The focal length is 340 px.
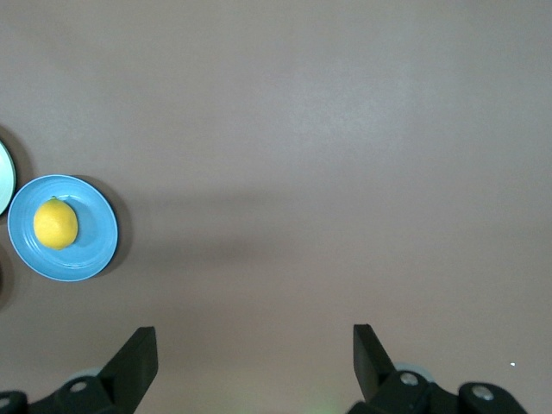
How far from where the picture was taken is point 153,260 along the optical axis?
2.069 feet

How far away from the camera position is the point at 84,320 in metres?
0.655

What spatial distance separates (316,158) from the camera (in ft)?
1.944

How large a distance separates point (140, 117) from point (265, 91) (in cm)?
22.5

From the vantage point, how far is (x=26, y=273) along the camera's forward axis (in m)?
0.641

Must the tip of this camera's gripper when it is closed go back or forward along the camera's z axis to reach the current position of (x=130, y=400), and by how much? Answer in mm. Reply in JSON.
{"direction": "back", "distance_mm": 41}

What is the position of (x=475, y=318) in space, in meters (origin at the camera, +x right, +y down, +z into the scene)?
(0.382, 0.213, 0.639)

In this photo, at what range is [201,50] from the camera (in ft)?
1.852

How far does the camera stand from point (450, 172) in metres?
0.592

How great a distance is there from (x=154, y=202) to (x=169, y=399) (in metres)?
0.413

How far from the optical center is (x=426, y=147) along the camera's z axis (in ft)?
1.921

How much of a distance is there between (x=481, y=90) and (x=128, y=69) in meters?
0.609

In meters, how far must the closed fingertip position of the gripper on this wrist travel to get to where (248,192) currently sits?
0.452

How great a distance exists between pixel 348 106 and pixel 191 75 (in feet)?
0.905

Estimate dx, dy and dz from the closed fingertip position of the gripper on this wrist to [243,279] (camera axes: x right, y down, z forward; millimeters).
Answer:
(-54, 74, 470)

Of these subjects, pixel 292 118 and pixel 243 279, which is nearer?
pixel 292 118

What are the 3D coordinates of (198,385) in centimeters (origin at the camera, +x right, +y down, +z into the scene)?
(-16.2, 36.2, 67.6)

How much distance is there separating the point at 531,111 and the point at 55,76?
0.828 meters

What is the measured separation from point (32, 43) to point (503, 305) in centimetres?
97.6

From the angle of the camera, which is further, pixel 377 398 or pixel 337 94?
pixel 337 94

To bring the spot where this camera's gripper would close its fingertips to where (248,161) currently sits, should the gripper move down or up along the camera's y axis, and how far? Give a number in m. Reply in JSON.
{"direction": "up", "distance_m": 0.143}

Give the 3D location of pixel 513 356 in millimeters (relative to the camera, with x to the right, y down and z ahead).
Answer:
(464, 292, 652)

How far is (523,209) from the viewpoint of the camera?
0.601m

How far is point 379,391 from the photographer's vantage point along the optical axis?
10.2cm

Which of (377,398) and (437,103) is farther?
(437,103)
